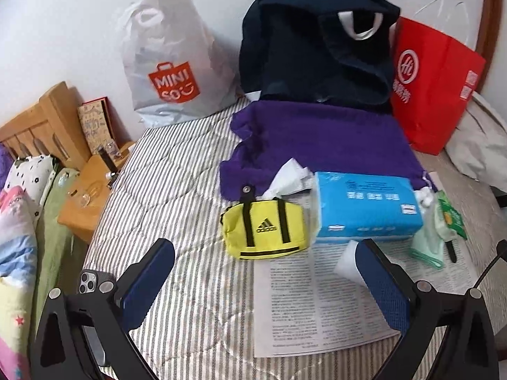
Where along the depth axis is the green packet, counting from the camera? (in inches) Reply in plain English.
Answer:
The camera sees the green packet at a depth of 9.8 inches.
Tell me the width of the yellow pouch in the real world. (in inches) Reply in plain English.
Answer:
The width of the yellow pouch is 4.2 inches.
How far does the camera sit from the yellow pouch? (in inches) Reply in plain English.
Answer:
Seen from the camera, the yellow pouch lies at a depth of 11.0 inches.
